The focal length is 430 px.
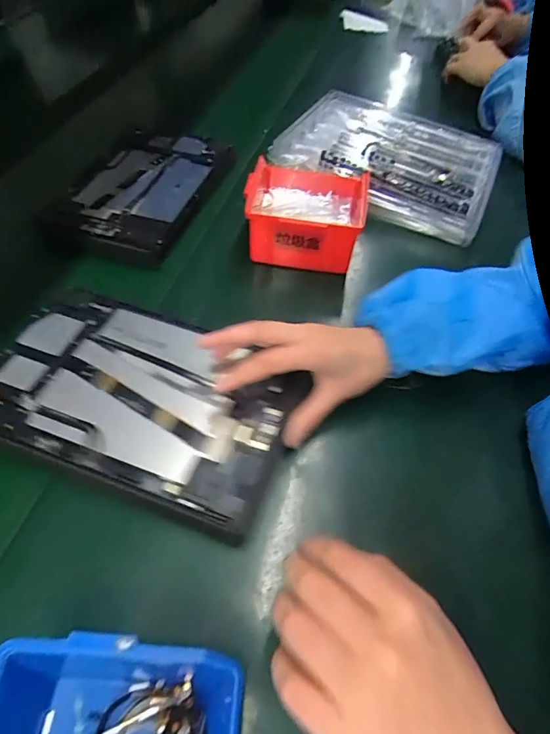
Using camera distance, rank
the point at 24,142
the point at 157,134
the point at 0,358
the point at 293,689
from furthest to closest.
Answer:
1. the point at 24,142
2. the point at 157,134
3. the point at 0,358
4. the point at 293,689

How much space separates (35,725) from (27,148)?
0.828 meters

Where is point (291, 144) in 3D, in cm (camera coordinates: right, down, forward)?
(2.1, -29.5, 57.5)

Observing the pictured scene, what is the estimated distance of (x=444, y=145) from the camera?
617 mm

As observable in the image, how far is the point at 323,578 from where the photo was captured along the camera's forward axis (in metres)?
0.212

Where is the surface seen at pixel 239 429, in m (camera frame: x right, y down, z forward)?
(-0.028, 0.049, 0.341)

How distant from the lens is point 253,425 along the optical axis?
1.116ft

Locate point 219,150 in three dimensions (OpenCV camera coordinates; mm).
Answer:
(-75, -292, 584)

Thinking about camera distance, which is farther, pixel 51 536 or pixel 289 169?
pixel 289 169

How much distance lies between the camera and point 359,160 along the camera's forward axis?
56.7cm

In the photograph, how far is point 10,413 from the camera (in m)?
0.336

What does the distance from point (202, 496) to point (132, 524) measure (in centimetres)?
7.4

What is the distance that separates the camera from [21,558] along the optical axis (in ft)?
1.012

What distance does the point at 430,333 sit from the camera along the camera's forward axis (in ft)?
1.150

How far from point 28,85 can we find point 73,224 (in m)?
0.609

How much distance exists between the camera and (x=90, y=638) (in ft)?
0.743

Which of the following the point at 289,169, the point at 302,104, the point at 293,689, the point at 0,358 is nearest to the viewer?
the point at 293,689

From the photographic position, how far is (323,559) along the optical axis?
222mm

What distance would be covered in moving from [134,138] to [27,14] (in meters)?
0.609

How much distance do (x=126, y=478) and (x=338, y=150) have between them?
48.5 centimetres

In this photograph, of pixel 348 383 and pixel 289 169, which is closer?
pixel 348 383

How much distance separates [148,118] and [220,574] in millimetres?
782
